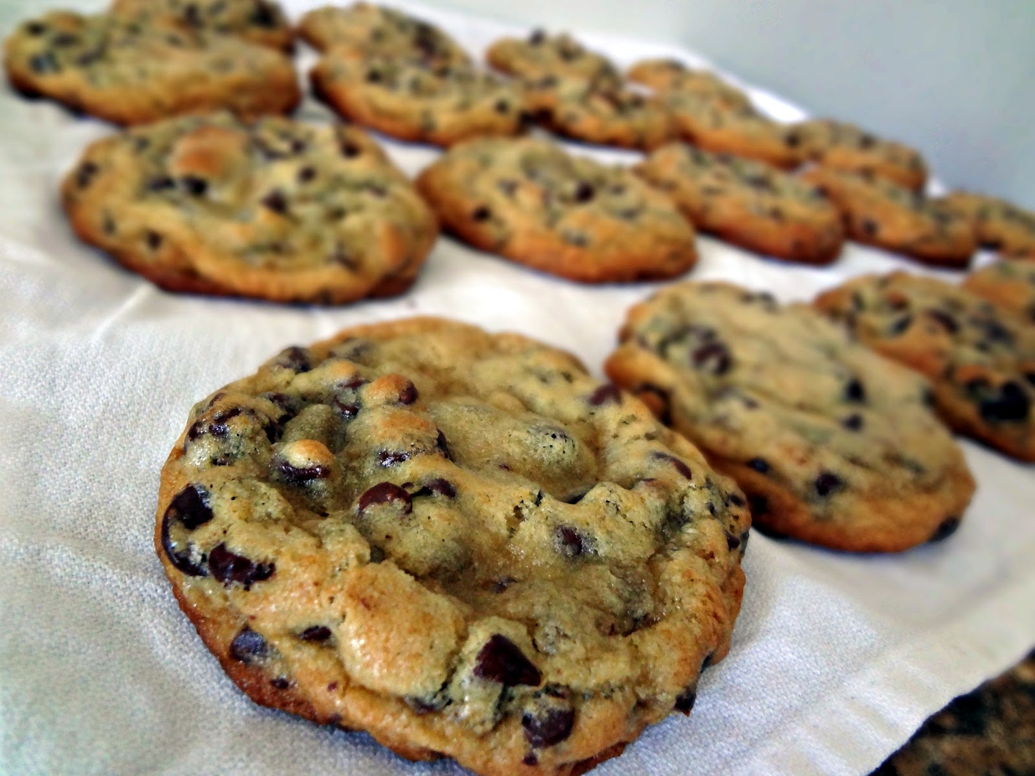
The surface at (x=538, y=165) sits 31 cm from the camera.
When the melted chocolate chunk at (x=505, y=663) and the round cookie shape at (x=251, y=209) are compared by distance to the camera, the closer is the melted chocolate chunk.
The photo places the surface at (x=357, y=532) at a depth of 15 cm.
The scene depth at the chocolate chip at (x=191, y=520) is 15 cm.
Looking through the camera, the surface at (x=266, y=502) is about 15 cm away.
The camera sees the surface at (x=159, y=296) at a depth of 23 cm.
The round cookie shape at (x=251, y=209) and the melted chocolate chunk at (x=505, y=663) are 14 cm apart.
